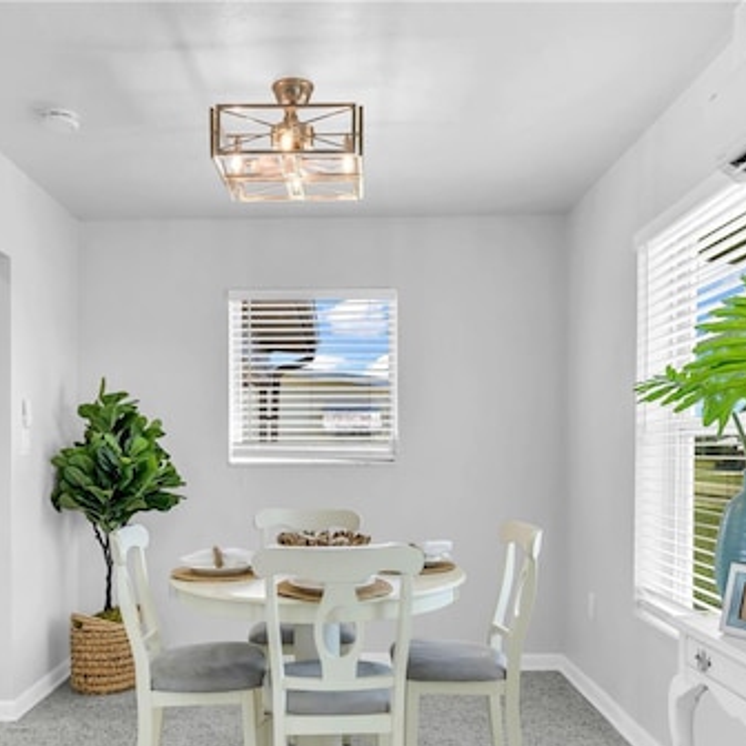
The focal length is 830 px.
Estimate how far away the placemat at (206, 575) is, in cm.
302.9
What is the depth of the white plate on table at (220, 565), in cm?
314.6
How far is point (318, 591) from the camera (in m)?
2.701
